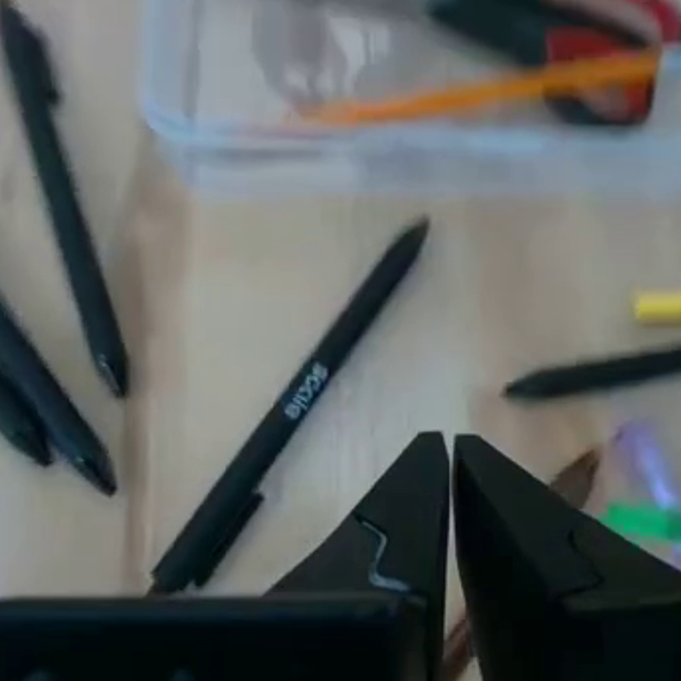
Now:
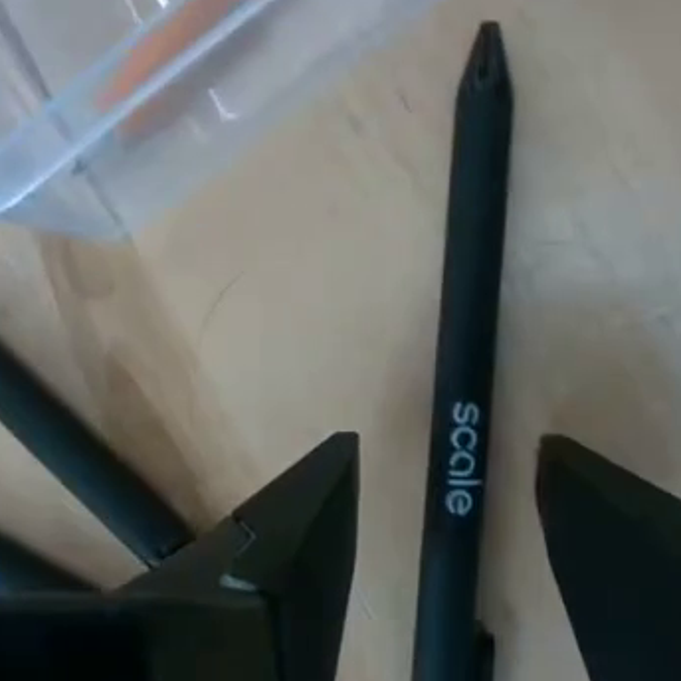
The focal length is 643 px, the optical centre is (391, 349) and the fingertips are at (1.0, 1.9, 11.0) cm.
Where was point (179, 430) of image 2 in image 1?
[151, 295]
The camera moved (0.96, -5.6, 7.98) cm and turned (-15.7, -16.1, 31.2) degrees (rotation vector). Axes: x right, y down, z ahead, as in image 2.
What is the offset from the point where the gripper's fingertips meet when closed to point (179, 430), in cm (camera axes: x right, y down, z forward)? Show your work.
Match in image 1: (151, 295)
Lens distortion: small
Without the rotation = (151, 295) rotated by (15.7, 16.1, -31.2) degrees = (290, 211)
Parallax in y = 211 - 430 = -219 px
Pixels from centre = 211 - 349 = -138 px
Depth = (focal length * move down - pixels from centre * move ahead) / parallax = (643 * (-5.6) - (-138) * 7.98) / (-219) = (-3600.8 - (-1101.24)) / (-219) = -2499.56 / (-219) = 11.4 cm
Right of the camera = (x - centre x) * depth / focal length = (179 - 391) * 11.4 / 643 = -3.8 cm
Down from the camera = (y - centre y) * depth / focal length = (430 - 349) * 11.4 / 643 = 1.4 cm
Offset = (right, down, depth) - fingertips = (-3.8, 1.4, 11.4) - (1.0, 1.9, 11.0) = (-4.8, -0.5, 0.4) cm
Between the fingers? maybe
